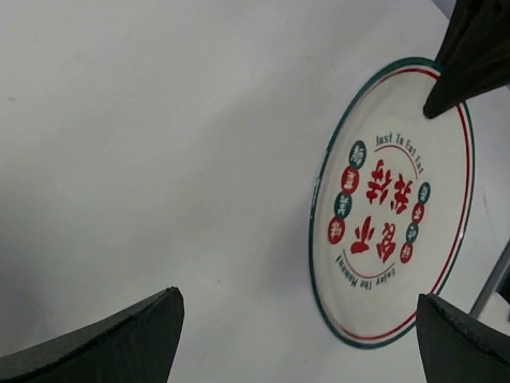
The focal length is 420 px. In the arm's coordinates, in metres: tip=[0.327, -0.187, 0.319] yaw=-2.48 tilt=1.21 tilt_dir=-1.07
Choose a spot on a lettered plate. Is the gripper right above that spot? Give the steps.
Lettered plate: pixel (393, 193)
Where the gripper would land: (191, 349)
Offset right in the picture ≈ 0.109 m
Offset up in the picture ≈ 0.103 m
Picture right, in the arm's axes = (cos(yaw), sin(yaw)) = (cos(-2.48), sin(-2.48)) = (-0.789, -0.614)
Picture up, in the arm's axes = (-sin(yaw), cos(yaw)) = (0.614, -0.789)
Move = offset right × picture right + offset up × picture up = 0.109 × (-0.789, -0.614) + 0.103 × (0.614, -0.789) = (-0.023, -0.148) m
New position = tip + move = (0.327, -0.187) + (-0.023, -0.148) = (0.304, -0.335) m
Length of the move = √((-0.023)² + (-0.148)²) = 0.150 m
Lined up (within 0.02 m)? 0.150 ≥ 0.02, so no
